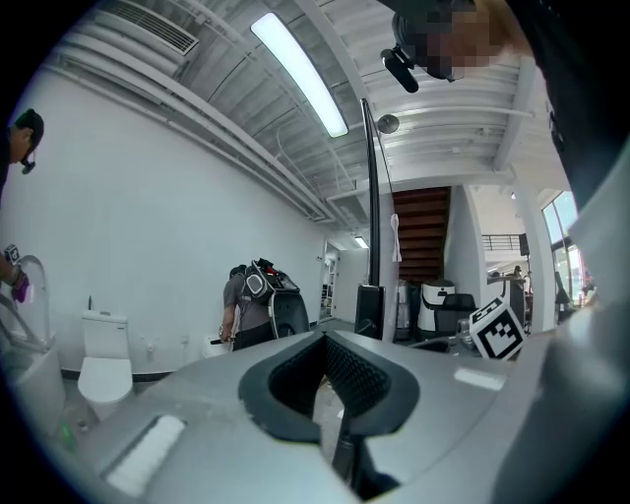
I'd like to know the distance between the spot at pixel (414, 168) and the spot at pixel (190, 242).
(1) 1.58 metres
(2) 2.92 metres
(3) 0.86 metres
(2) 2.92 metres
What's the distance to the spot at pixel (190, 242) from the camera position?
(1) 1.34 metres
(2) 2.30 metres
(1) 1.34 metres
Find the depth of the spot at pixel (343, 166).
(1) 2.84 metres
(2) 1.07 metres
(3) 1.74 metres
(3) 1.74 metres
Where along the depth axis is the spot at pixel (448, 248), counting from the camera?
(1) 1.49 metres
(2) 2.43 metres
(2) 2.43 metres
I'm checking: the spot at pixel (414, 168) further than 4 metres from the camera?
(1) No
(2) Yes
(1) No
